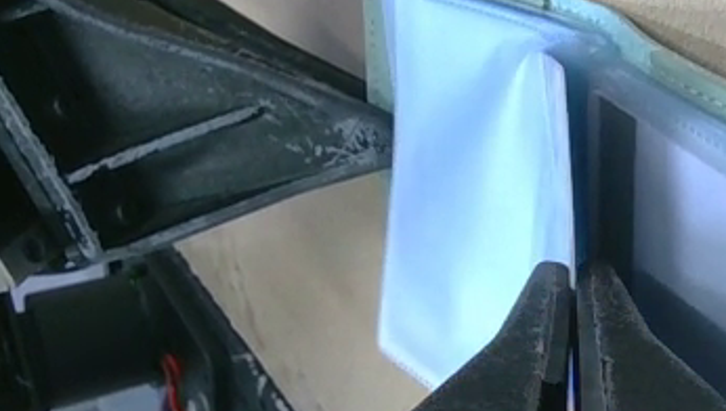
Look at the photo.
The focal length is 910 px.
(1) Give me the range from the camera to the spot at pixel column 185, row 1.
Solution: About 24.0 centimeters.
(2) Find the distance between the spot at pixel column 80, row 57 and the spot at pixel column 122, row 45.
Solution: About 1.1 centimeters.
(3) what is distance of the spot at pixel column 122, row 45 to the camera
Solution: About 23.2 centimeters.
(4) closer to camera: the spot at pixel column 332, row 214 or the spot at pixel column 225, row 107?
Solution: The spot at pixel column 225, row 107.
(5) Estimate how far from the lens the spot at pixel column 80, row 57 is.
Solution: About 23.6 centimeters.
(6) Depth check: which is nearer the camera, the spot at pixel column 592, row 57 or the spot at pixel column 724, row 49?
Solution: The spot at pixel column 724, row 49.
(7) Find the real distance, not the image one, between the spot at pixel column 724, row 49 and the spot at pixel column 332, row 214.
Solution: About 18.7 centimeters.
